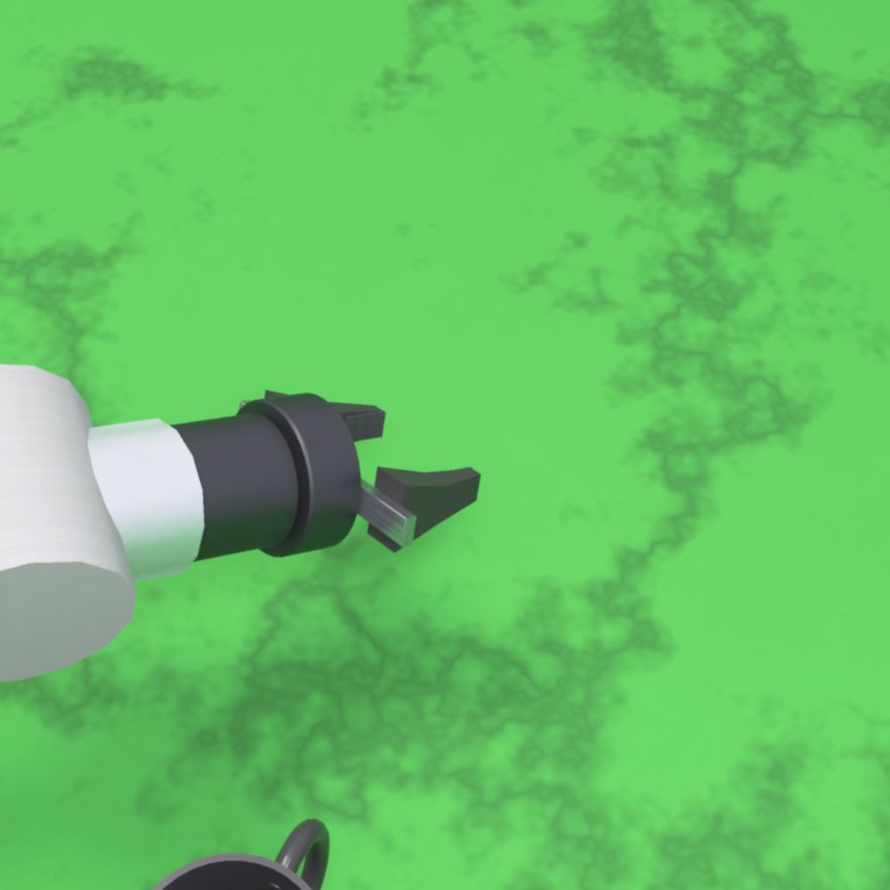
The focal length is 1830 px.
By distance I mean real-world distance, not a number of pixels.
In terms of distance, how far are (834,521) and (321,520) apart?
11.85 inches

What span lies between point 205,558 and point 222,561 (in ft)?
0.536

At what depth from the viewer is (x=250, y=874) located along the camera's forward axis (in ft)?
2.359

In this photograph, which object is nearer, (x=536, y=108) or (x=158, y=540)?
(x=158, y=540)

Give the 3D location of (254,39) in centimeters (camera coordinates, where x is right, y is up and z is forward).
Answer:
(-11.5, 24.5, 110.9)

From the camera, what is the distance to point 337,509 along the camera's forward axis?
29.93 inches

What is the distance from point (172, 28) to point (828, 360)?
0.444 m

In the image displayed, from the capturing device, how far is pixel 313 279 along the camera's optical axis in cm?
100.7

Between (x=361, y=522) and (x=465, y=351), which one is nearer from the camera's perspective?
(x=361, y=522)

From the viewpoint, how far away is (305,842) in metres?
0.730

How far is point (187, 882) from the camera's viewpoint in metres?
0.713

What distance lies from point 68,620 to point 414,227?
41.2cm

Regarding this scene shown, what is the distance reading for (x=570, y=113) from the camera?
1080 mm

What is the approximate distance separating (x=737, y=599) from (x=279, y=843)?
0.831 feet

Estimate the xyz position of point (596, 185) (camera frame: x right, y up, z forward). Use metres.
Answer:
(0.087, 0.149, 1.050)

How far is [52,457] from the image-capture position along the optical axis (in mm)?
678

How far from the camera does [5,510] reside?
2.153 ft

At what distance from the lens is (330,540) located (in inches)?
30.45

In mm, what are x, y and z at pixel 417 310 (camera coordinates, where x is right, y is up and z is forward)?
(-15, 73, 997)

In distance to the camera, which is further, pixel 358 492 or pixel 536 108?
pixel 536 108

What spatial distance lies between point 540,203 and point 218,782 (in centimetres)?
38.7

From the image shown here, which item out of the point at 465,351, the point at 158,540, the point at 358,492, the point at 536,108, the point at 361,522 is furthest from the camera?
the point at 536,108

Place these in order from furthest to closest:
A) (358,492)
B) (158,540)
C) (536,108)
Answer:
1. (536,108)
2. (358,492)
3. (158,540)
